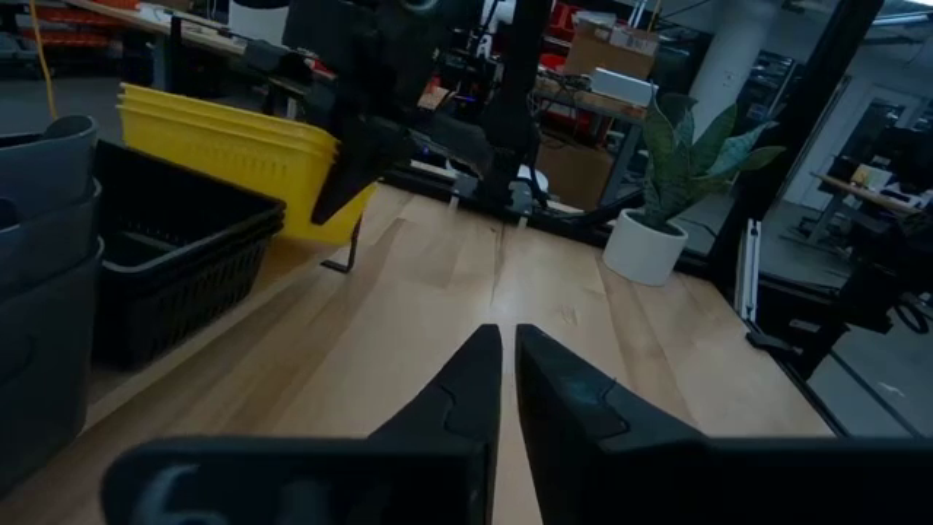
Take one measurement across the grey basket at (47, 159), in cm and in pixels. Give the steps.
True size ≈ 2.2 cm
Edge pixels: (40, 135), (62, 206)
Size in the image = √((62 − 40)² + (206 − 135)²) = 74 px
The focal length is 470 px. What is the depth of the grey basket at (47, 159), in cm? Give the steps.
Distance from the camera = focal length × true size / size in the image = 470 × 2.2 / 74 = 14.0 cm
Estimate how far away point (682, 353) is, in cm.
51.2
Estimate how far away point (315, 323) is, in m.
0.386
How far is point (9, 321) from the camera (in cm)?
14.5
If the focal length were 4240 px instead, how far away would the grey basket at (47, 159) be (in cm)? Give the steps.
Distance from the camera = focal length × true size / size in the image = 4240 × 2.2 / 74 = 126.1 cm
